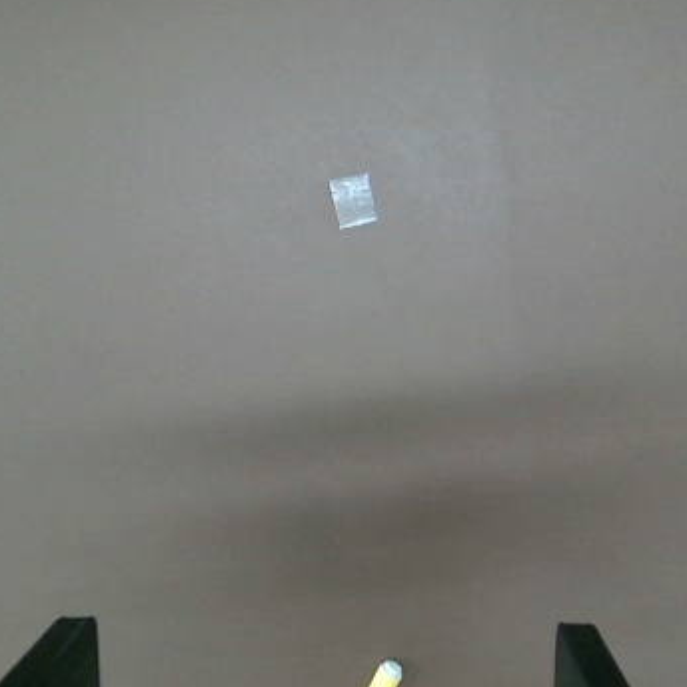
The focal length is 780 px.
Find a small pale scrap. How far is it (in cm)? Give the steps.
Position in the image: (352, 192)
Edges: (348, 176), (359, 227)
Size in pixels = sqrt((359 - 348)**2 + (227 - 176)**2) = 52 px
Actual size ~ 3.2 cm
Depth = focal length * actual size / size in pixels = 780 * 3.2 / 52 = 48.0 cm
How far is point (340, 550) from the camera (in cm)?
49.6
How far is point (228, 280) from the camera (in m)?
0.480
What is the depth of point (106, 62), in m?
0.468
